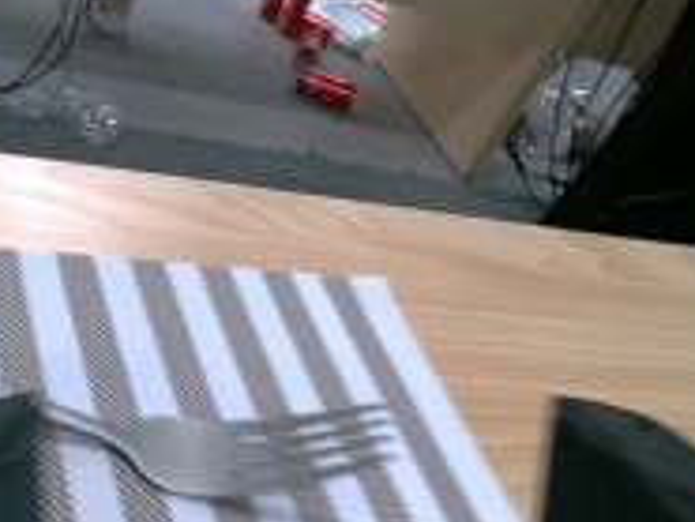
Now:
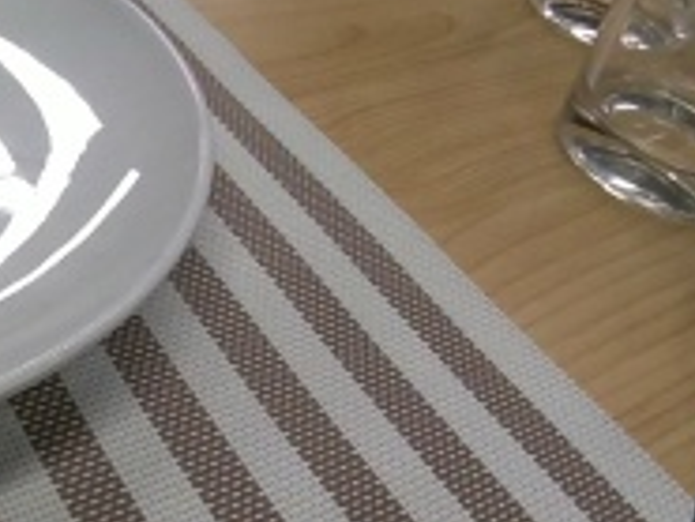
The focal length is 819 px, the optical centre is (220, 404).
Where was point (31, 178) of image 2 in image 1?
out of view
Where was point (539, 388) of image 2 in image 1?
out of view
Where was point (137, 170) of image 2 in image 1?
out of view
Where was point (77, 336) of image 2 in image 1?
out of view
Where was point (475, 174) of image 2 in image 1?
out of view
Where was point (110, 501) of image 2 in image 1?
out of view
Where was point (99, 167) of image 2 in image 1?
out of view
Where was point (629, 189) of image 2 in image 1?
out of view
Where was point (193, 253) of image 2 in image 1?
out of view
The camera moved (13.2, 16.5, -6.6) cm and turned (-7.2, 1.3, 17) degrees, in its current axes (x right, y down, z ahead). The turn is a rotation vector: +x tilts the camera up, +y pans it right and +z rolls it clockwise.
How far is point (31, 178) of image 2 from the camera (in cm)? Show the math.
Same point in image 1: out of view, so can't triangulate
Depth by eye ~ 19.2 cm
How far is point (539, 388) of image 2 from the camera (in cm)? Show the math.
Same point in image 1: out of view, so can't triangulate
Depth by eye ~ 18.3 cm
